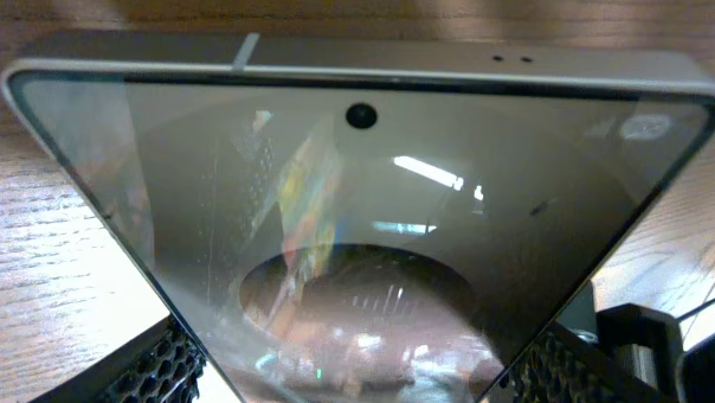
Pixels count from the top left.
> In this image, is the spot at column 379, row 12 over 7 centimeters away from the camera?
Yep.
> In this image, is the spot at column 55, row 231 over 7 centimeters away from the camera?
Yep.
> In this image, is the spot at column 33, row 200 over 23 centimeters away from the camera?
Nope.
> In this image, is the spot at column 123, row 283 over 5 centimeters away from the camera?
Yep.
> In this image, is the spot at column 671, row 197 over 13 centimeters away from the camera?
Yep.
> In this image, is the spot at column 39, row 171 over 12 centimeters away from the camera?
Nope.
